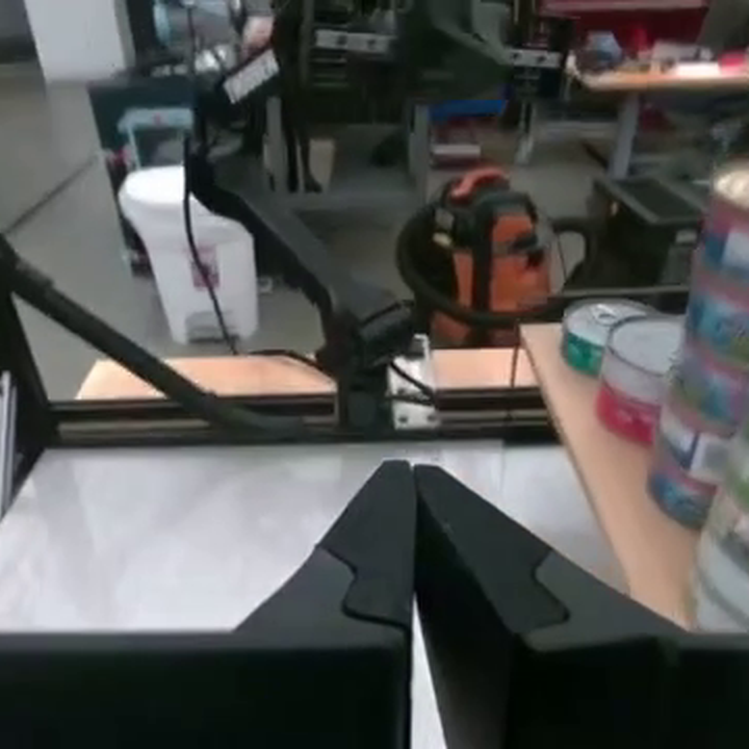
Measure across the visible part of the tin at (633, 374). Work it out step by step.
Real size ≈ 9.0 cm
Endpoints: (616, 431), (651, 317)
Size in the image = √((651 − 616)² + (431 − 317)²) = 119 px
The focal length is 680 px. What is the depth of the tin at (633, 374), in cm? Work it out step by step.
Distance from the camera = focal length × real size / size in the image = 680 × 9.0 / 119 = 51.4 cm
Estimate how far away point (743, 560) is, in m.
0.317
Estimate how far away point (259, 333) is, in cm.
265.7
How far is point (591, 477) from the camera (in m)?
0.467
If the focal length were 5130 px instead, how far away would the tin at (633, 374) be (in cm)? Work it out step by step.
Distance from the camera = focal length × real size / size in the image = 5130 × 9.0 / 119 = 388.0 cm
